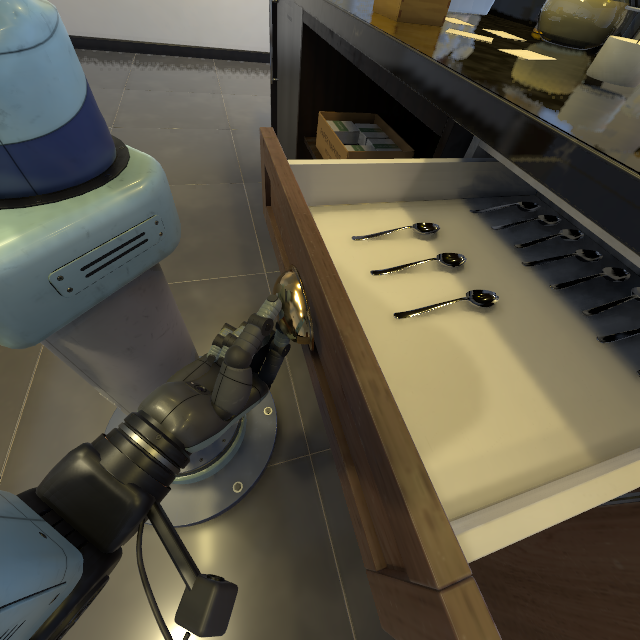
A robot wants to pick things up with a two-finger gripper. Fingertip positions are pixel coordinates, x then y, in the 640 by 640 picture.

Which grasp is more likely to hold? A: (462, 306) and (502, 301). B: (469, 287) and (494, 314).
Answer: B

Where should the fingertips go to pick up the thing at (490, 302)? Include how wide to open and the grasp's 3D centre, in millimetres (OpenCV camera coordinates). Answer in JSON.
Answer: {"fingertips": [[449, 296], [460, 314]], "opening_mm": 27, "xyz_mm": [160, -18, 344]}

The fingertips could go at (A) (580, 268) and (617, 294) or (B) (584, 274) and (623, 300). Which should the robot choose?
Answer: A

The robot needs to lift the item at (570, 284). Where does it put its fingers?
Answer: [[577, 274], [594, 288]]

